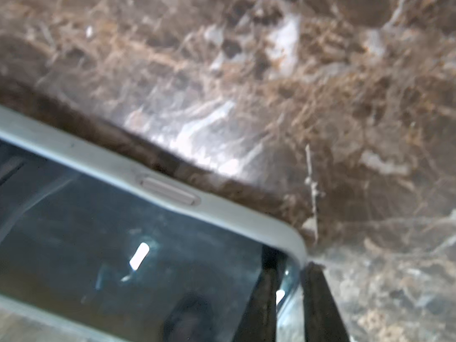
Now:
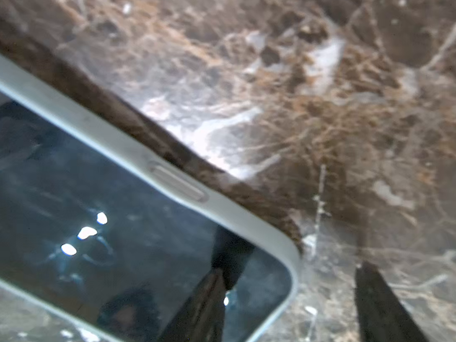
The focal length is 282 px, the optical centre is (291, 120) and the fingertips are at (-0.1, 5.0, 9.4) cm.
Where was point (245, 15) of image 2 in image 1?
[199, 12]
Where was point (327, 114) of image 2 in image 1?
[299, 94]
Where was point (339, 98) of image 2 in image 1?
[307, 75]
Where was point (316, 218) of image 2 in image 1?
[312, 201]
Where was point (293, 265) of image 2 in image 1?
[298, 253]
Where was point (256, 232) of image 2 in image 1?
[253, 226]
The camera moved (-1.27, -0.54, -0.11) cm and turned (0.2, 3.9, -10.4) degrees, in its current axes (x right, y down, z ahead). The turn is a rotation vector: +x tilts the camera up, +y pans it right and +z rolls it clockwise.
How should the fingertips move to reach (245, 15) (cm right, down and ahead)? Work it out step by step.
Match in image 1: (199, 12)
Lens distortion: small
With the camera's turn undone = (199, 12) rotated by (-0.2, -3.9, 10.4) degrees = (199, -6)
Shift in x = 199 − 245 = -46 px
Pixels from centre = 199 − 291 = -92 px
Depth = (focal length × move right − pixels from centre × move ahead) ÷ shift = (282 × (-1.27) − (-92) × (-0.11)) ÷ (-46) = (-358.14 − 10.12) ÷ (-46) = -368.26 ÷ (-46) = 8.0 cm
Right of the camera ≈ -1.3 cm
Down from the camera ≈ -2.8 cm
From the fingertips = (right, down, depth) − fingertips = (-1.3, -2.8, 8.0) − (-0.1, 5.0, 9.4) = (-1.2, -7.8, -1.4) cm
Between the fingers? no
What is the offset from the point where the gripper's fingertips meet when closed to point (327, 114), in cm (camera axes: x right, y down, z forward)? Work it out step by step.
Match in image 1: (299, 94)
Lens distortion: small
With the camera's turn undone = (299, 94) rotated by (-0.2, -3.9, 10.4) degrees = (284, 95)
Shift in x = 284 − 327 = -43 px
Pixels from centre = 284 − 291 = -7 px
Depth = (focal length × move right − pixels from centre × move ahead) ÷ shift = (282 × (-1.27) − (-7) × (-0.11)) ÷ (-43) = (-358.14 − 0.77) ÷ (-43) = -358.91 ÷ (-43) = 8.3 cm
Right of the camera = (x − centre x) × depth ÷ focal length = (327 − 291) × 8.3 ÷ 282 = 1.1 cm
Down from the camera = (y − centre y) × depth ÷ focal length = (114 − 120) × 8.3 ÷ 282 = -0.2 cm
From the fingertips = (right, down, depth) − fingertips = (1.1, -0.2, 8.3) − (-0.1, 5.0, 9.4) = (1.2, -5.2, -1.1) cm
Between the fingers? no
